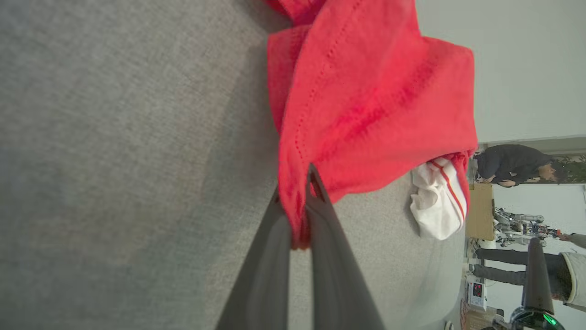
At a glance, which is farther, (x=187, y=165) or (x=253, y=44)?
(x=253, y=44)

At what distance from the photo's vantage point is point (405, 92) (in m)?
0.172

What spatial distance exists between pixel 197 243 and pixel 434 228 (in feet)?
0.886

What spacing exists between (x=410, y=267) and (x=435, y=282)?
0.479 ft

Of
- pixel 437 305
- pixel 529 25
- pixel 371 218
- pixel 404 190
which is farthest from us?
pixel 529 25

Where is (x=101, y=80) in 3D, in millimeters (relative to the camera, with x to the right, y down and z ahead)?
(-69, -28, 78)

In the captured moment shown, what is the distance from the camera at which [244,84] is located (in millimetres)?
117

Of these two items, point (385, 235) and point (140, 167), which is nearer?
point (140, 167)

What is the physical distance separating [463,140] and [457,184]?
0.075m

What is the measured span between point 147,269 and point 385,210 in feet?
0.673

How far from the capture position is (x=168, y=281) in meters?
0.099

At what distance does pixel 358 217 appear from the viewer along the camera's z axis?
0.194 meters

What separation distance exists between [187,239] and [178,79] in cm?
7.2

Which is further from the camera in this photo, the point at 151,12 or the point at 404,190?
the point at 404,190

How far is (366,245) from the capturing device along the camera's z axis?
0.205 meters

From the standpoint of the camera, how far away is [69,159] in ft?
0.242

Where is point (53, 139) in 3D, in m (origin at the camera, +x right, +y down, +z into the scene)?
(-0.080, -0.006, 0.071)

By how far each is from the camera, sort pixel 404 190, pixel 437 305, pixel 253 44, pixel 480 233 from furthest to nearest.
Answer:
pixel 480 233
pixel 437 305
pixel 404 190
pixel 253 44

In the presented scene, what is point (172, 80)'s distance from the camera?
0.094 m

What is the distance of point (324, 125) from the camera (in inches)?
5.00

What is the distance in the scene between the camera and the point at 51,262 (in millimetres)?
72

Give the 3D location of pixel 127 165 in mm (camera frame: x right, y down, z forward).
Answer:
(-64, 3, 85)

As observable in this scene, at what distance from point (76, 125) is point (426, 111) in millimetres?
212
